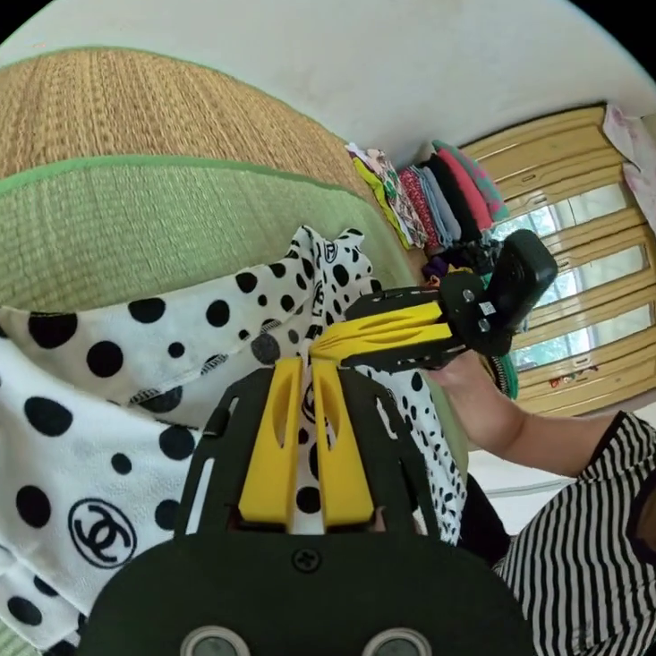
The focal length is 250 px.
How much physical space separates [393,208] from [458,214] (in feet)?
1.843

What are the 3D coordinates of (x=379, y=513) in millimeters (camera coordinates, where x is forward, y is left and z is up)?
(56, -15, -50)

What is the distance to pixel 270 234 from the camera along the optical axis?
29.0 cm

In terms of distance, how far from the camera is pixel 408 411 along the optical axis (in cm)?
42.4

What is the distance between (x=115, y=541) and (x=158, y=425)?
76 mm

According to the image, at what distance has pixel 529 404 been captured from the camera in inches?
56.58

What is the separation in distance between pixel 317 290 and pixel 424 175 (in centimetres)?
122.3

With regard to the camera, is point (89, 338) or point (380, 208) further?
point (380, 208)

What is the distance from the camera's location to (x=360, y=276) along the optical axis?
0.407 metres

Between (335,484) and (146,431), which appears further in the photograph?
(146,431)

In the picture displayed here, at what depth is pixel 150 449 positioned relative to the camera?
0.366ft

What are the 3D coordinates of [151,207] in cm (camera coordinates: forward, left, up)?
(17.4, 14.7, 11.1)

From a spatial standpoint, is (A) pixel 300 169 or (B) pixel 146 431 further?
(A) pixel 300 169

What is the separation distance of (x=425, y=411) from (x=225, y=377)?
0.410 m

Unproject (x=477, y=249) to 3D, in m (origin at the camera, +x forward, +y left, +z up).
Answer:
(1.168, -0.769, 0.429)

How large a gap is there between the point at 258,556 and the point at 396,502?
0.133 ft

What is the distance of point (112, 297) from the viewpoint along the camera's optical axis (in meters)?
0.130

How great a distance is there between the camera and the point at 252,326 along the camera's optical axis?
0.214 metres

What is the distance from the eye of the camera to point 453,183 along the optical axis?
1.115 metres

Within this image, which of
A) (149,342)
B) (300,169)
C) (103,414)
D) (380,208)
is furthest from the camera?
(380,208)

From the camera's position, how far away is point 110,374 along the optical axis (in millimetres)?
110

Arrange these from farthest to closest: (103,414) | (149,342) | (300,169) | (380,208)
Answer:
(380,208) > (300,169) > (149,342) > (103,414)
